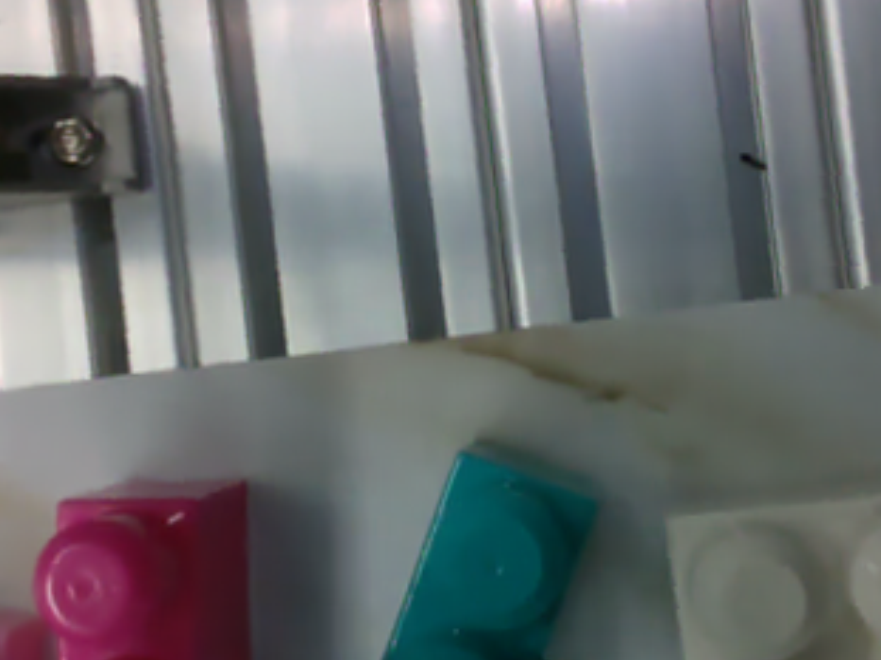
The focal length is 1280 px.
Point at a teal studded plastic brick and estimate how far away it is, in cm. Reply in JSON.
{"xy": [516, 519], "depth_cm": 23.0}
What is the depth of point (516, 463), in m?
0.303
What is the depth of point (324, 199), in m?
0.312
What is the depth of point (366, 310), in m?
0.311
